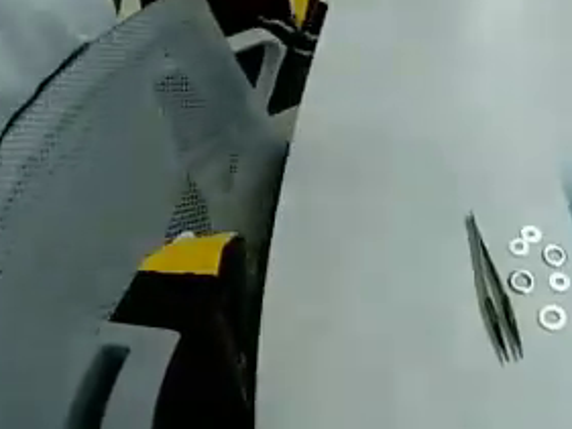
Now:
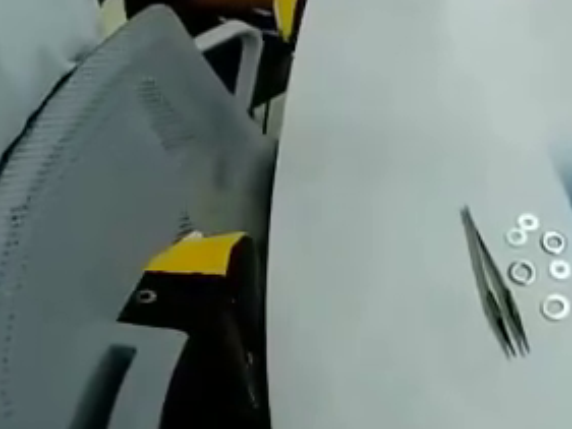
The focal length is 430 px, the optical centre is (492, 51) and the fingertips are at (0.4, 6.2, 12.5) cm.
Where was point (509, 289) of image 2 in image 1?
[508, 297]
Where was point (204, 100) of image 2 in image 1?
[220, 84]
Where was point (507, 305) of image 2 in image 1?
[504, 312]
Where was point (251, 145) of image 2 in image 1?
[263, 142]
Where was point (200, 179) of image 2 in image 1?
[209, 171]
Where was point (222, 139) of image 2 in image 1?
[236, 130]
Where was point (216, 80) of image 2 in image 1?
[235, 66]
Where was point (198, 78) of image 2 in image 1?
[215, 60]
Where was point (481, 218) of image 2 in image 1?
[485, 226]
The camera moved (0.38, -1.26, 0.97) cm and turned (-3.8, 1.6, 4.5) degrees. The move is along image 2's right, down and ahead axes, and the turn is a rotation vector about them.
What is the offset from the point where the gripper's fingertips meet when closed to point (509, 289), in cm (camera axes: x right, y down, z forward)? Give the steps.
Match in image 1: (508, 297)
Lens distortion: significant, but it mostly cancels in the depth
With the camera's turn undone = (508, 297) rotated by (3.8, -1.6, -4.5) degrees = (513, 259)
Parallax in y = 259 - 289 = -30 px
Pixels from centre = 259 - 51 = 208 px
Depth = (focal length × move down - pixels from centre × move ahead) / parallax = (430 × (-1.26) - 208 × 0.97) / (-30) = (-541.8 - 201.76) / (-30) = -743.56 / (-30) = 24.8 cm
Right of the camera ≈ 1.1 cm
Down from the camera ≈ 15.5 cm
Offset = (right, down, depth) - fingertips = (1.1, 15.5, 24.8) - (0.4, 6.2, 12.5) = (0.7, 9.3, 12.3) cm
Would the fingertips close on that exact spot? no
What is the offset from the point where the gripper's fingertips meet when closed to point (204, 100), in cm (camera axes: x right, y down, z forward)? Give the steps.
Match in image 1: (220, 84)
Lens distortion: significant, but it mostly cancels in the depth
With the camera's turn undone = (220, 84) rotated by (3.8, -1.6, -4.5) degrees = (207, 78)
Parallax in y = 78 - 100 = -22 px
Pixels from centre = 78 - 51 = 27 px
Depth = (focal length × move down - pixels from centre × move ahead) / parallax = (430 × (-1.26) - 27 × 0.97) / (-22) = (-541.8 - 26.19) / (-22) = -567.99 / (-22) = 25.8 cm
Right of the camera ≈ -20.7 cm
Down from the camera ≈ 3.6 cm
Offset = (right, down, depth) - fingertips = (-20.7, 3.6, 25.8) - (0.4, 6.2, 12.5) = (-21.1, -2.6, 13.3) cm
Would the fingertips close on that exact spot? no
